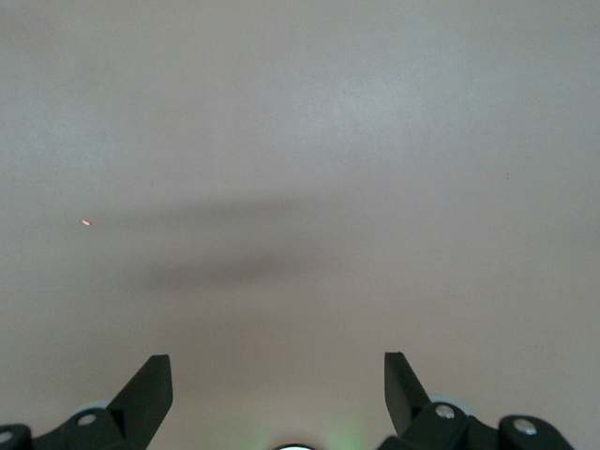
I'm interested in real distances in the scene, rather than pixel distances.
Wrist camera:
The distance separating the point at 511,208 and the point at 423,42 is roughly 11.8 inches.
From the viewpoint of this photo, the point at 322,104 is 22.3 inches away.
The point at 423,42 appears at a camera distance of 21.3 inches.
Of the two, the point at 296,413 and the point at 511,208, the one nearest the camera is the point at 511,208.
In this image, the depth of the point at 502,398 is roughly 26.3 inches.
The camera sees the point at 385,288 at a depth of 24.7 inches.
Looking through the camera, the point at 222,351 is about 26.1 inches away.
